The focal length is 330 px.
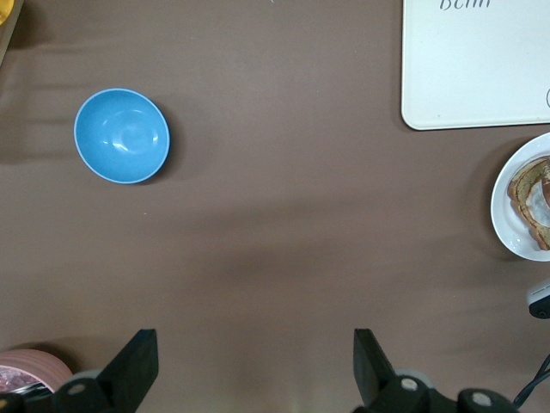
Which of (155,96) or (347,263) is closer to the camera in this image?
(155,96)

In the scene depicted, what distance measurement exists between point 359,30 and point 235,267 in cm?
43.3

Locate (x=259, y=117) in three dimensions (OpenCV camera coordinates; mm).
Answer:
(-30, -148, 532)

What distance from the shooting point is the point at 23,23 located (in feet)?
1.609

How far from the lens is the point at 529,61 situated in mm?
528

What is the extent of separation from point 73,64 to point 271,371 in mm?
619

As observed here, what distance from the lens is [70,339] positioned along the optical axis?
0.598 metres

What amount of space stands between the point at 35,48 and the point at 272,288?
0.531m

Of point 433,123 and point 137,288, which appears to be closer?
point 433,123

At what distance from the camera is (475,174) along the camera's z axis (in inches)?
22.27

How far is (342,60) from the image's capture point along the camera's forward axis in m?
0.519

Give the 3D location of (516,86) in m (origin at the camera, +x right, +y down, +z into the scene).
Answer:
(0.386, -0.201, 0.535)

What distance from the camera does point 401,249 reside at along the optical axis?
589 mm

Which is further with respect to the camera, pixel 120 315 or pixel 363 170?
pixel 120 315

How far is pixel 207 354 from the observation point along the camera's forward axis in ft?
2.020

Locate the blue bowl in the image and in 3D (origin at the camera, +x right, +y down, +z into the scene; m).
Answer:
[121, 136], at (-0.245, -0.116, 0.519)

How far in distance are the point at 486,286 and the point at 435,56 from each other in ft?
1.374

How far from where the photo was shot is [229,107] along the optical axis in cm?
52.7
